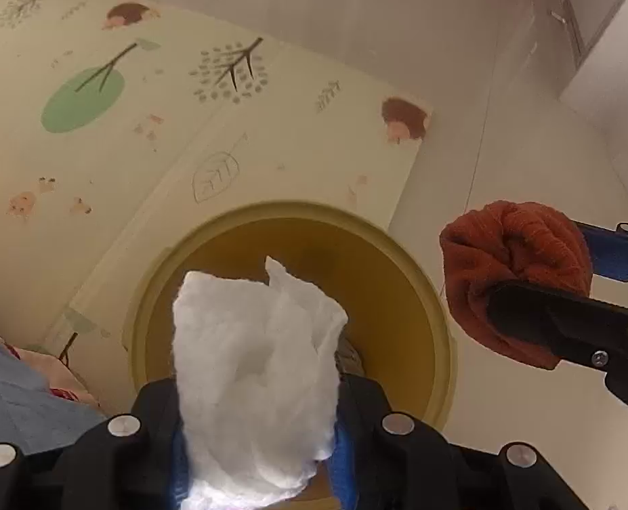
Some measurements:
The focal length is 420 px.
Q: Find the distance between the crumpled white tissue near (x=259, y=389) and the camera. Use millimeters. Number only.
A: 85
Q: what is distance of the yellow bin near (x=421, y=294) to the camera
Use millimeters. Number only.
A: 392
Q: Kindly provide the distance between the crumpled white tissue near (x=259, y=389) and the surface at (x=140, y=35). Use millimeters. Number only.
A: 1040
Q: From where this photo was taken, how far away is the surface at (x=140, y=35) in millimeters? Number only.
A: 858
